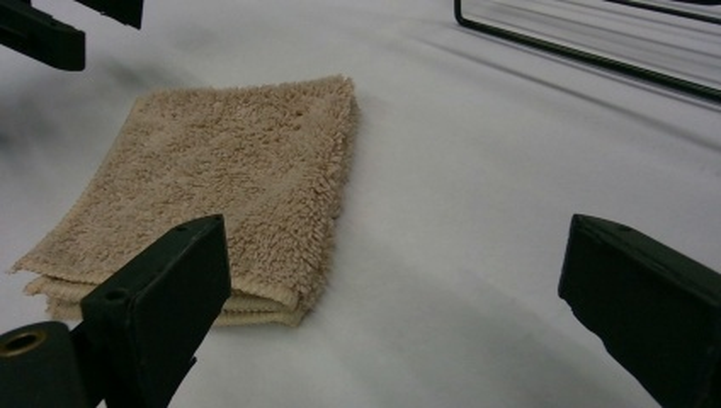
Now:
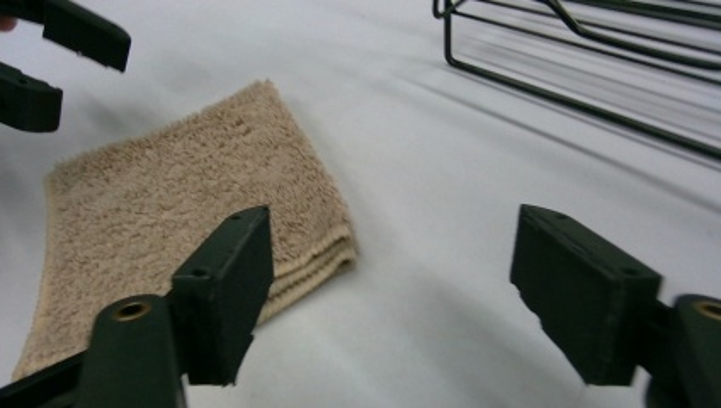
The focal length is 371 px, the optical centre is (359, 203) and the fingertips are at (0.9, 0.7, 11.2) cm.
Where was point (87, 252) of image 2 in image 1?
[119, 183]
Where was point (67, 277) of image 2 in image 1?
[97, 197]
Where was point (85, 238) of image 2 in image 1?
[125, 170]
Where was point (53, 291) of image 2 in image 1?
[84, 204]
